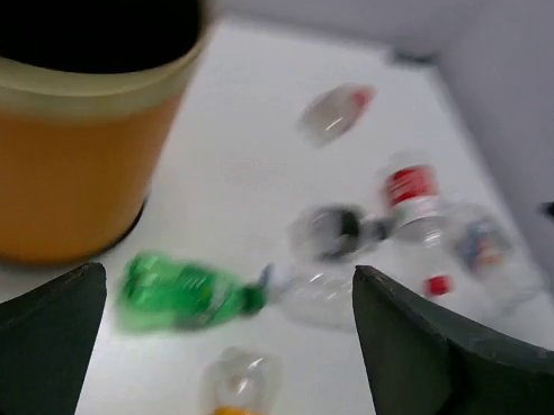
**Under 0.4 m from the camera, point 320,91? Write 1 for yes and 0 for no.**
0

**What's the z-distance of point 301,413 from the camera? [m]**
0.476 m

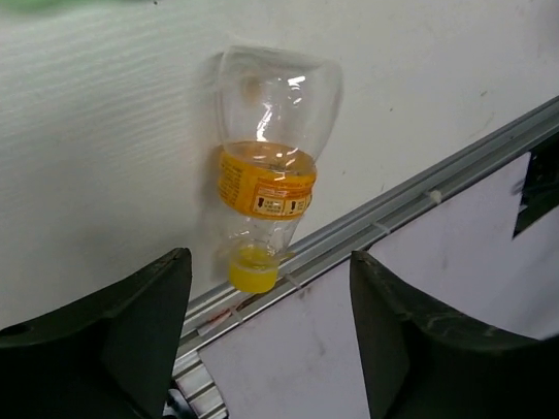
**Under 0.2 m from the camera, point 324,87? Write 1 for yes and 0 for no.**
0

**What's the z-distance of point 515,314 from the camera? [m]**
0.578 m

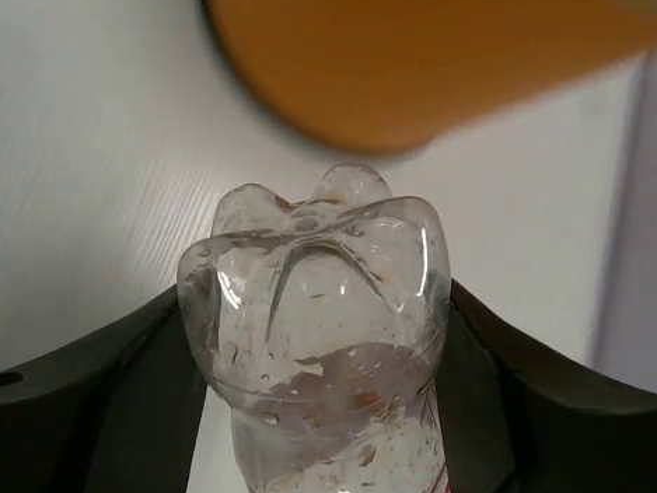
**Under 0.2 m from the camera, point 206,199? Write 1 for yes and 0 for no.**
0

**What's the z-distance of point 156,167 from the camera? [m]**
0.333 m

